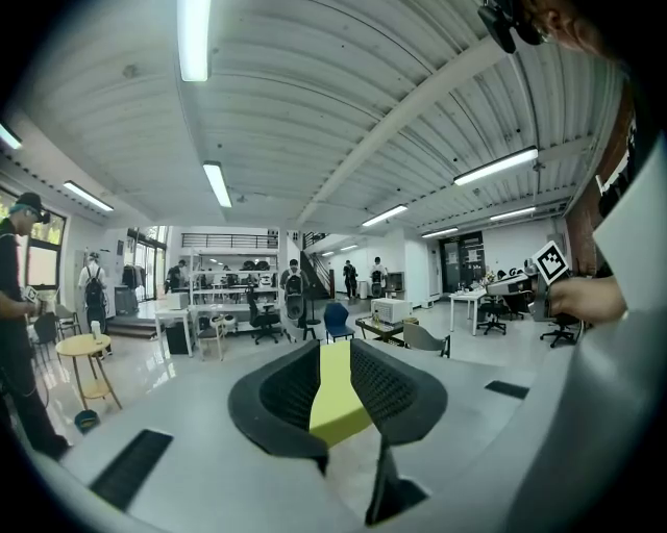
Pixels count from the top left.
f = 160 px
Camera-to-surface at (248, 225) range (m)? Its depth is about 3.93 metres.
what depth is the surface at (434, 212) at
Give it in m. It's roughly 4.16 metres from the lens.
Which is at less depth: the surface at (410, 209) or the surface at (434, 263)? The surface at (410, 209) sits closer.
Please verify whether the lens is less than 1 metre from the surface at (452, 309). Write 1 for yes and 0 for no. 0
